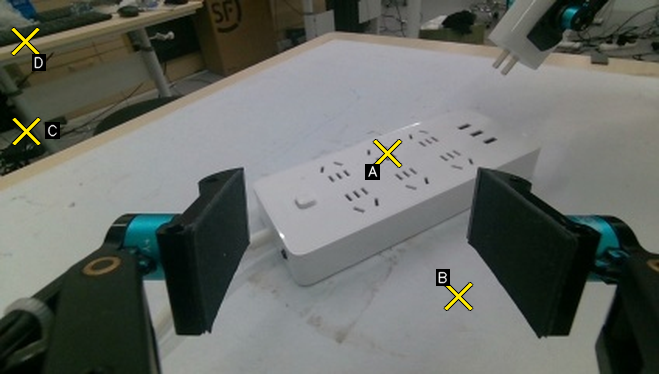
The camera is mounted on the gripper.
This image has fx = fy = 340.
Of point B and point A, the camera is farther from point A.
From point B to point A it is 120 mm.
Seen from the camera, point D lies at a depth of 1056 mm.
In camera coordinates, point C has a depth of 1749 mm.
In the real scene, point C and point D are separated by 948 mm, point to point.
